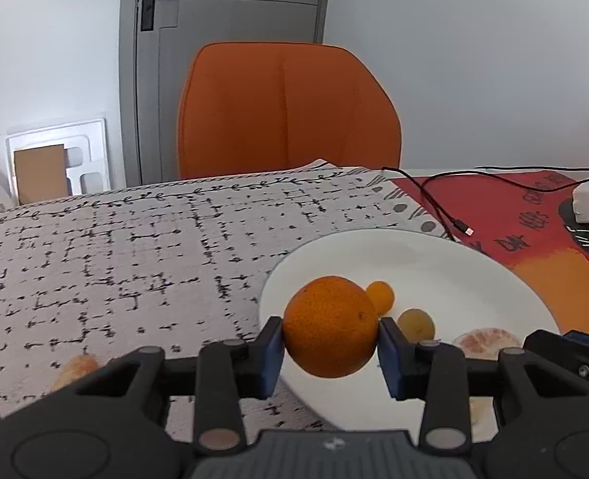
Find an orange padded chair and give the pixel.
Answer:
(285,111)

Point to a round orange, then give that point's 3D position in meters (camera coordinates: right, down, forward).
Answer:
(330, 327), at (0.012, 0.030, 0.129)

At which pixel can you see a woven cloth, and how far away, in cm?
(104, 251), 32.1 cm

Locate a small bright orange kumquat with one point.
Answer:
(380, 296)

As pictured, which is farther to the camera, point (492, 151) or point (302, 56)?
point (492, 151)

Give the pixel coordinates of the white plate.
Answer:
(467, 272)

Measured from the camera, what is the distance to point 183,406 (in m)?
0.205

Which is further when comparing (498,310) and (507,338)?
(498,310)

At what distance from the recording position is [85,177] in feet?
4.833

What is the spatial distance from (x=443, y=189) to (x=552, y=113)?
0.445 meters

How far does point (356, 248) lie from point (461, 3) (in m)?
0.937

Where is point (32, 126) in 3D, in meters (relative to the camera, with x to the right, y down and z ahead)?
(-1.108, -0.457, 1.291)

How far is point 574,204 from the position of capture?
0.459 meters

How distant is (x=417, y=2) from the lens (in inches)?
39.25

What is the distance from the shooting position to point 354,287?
0.142m

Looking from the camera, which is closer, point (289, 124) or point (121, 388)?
point (121, 388)

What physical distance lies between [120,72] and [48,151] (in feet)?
1.416

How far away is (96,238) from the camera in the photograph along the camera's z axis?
1.109 feet

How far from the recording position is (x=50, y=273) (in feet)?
0.940

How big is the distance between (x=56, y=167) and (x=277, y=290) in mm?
1529

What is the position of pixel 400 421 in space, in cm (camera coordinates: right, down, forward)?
(5.8, 10.5, 19.8)

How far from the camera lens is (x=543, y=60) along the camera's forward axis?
668mm
